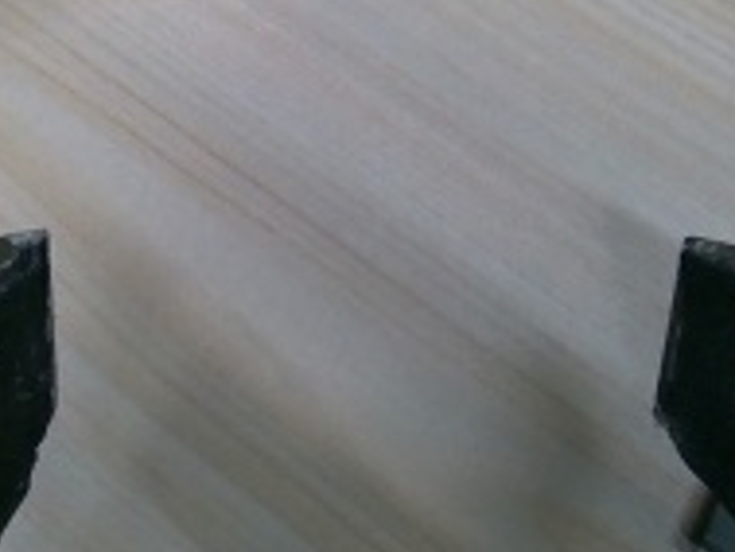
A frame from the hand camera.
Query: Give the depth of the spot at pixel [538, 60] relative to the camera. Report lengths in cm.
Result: About 14.3 centimeters from the camera.
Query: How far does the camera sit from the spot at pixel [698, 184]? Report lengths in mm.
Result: Approximately 141 millimeters.
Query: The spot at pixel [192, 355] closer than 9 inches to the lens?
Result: yes
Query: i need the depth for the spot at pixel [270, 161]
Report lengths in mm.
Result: The depth is 135 millimeters.
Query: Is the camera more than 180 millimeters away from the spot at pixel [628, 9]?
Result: no
